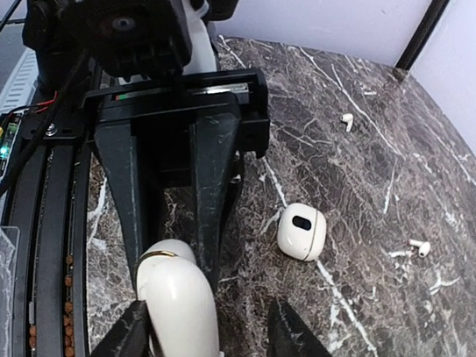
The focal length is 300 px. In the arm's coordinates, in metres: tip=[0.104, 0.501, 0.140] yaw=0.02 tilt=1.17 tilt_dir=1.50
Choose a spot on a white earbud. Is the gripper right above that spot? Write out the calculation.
White earbud: at (423, 246)
Spot straight below the gripper: (209, 314)
Gap right in the picture: about 0.278 m
Gap up in the picture: about 0.085 m
Picture right, in the arm's axes = (cos(yaw), sin(yaw)) = (cos(0.02), sin(0.02)) = (1.000, 0.020)
Picture up, in the arm's axes = (-sin(yaw), cos(yaw)) = (-0.020, 1.000)
Move = gap right * picture right + gap up * picture up = 0.278 * (1.000, 0.020) + 0.085 * (-0.020, 1.000) = (0.276, 0.091) m
New position = tip + move = (0.104, 0.501) + (0.276, 0.091) = (0.380, 0.592) m
Length of the move = sqrt(0.276^2 + 0.091^2) = 0.291 m
Lined up (within 0.02 m)? 0.291 >= 0.02, so no
